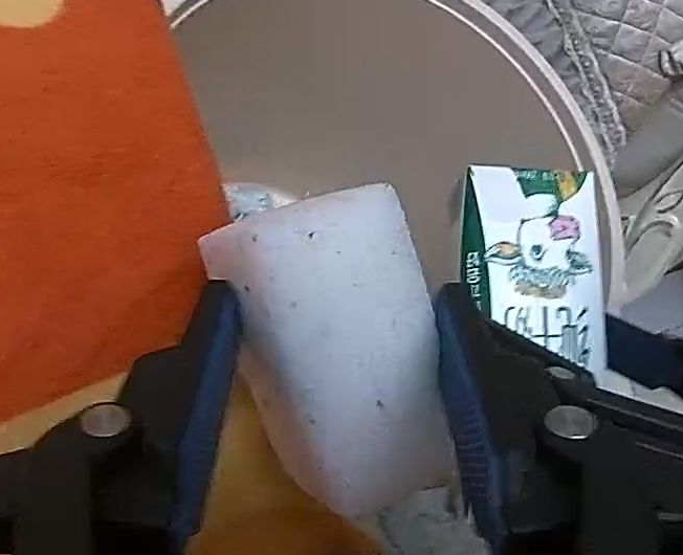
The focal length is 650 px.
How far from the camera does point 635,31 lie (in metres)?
0.558

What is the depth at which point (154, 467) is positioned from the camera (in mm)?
81

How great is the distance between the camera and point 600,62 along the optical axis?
58.2cm

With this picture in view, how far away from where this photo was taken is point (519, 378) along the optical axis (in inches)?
3.84

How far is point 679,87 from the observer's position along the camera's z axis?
562 millimetres

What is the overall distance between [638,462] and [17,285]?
12.5cm

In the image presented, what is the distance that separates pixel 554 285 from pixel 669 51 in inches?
19.03

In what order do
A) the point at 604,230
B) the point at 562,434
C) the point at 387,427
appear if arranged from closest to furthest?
1. the point at 562,434
2. the point at 387,427
3. the point at 604,230

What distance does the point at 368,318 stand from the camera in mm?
118

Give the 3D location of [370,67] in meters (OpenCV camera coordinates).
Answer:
(0.018, -0.128, 0.380)

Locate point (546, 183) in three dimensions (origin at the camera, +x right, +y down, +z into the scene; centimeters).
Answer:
(6.9, -3.0, 20.9)

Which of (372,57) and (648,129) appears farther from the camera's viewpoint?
(648,129)

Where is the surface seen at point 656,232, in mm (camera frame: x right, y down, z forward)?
(333, -35, 628)

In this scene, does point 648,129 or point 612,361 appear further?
point 648,129

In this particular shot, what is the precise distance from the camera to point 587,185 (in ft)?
0.688

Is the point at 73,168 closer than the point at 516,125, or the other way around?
the point at 73,168

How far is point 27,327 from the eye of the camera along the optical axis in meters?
0.131

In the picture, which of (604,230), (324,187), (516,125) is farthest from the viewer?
(324,187)

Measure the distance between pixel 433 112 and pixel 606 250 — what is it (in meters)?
0.145

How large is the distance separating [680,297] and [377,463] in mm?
775

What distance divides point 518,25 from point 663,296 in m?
0.392

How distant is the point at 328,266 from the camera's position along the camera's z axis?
0.116 m

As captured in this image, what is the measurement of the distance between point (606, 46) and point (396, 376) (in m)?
0.574
